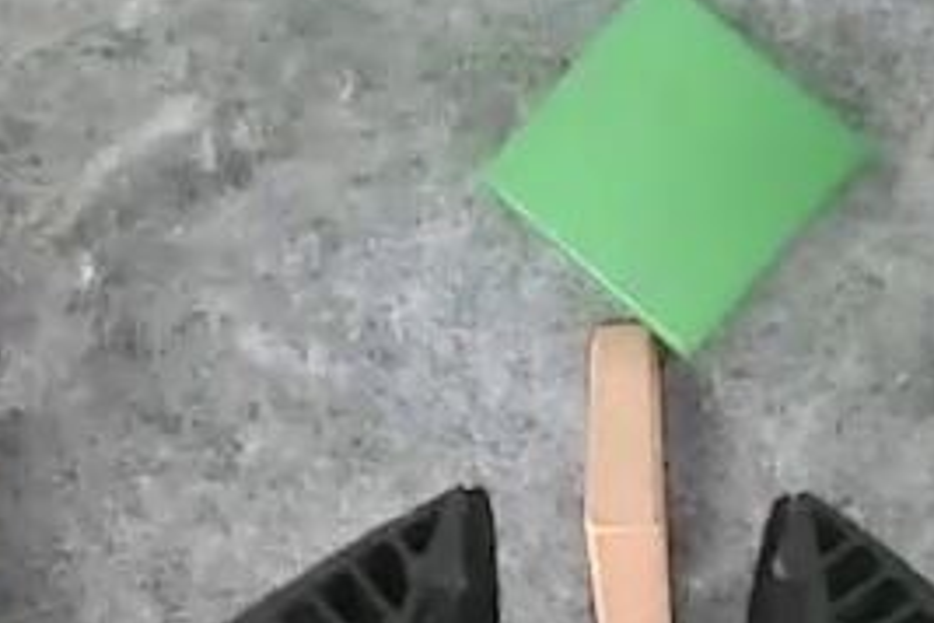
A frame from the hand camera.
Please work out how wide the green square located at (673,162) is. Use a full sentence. In reality, the green square located at (673,162) is 0.035 metres wide.
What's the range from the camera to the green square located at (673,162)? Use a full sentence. The green square located at (673,162) lies at roughly 0.199 metres from the camera.
